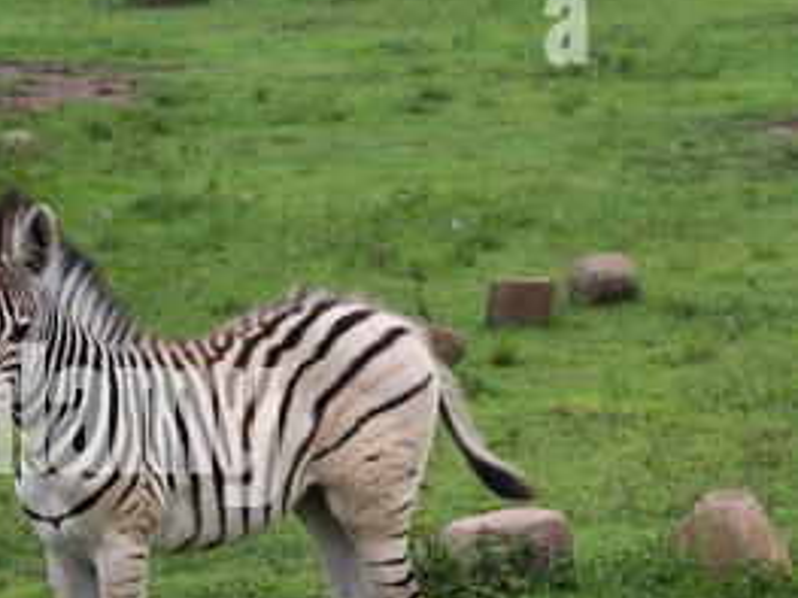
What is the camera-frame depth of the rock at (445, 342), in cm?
1489.8
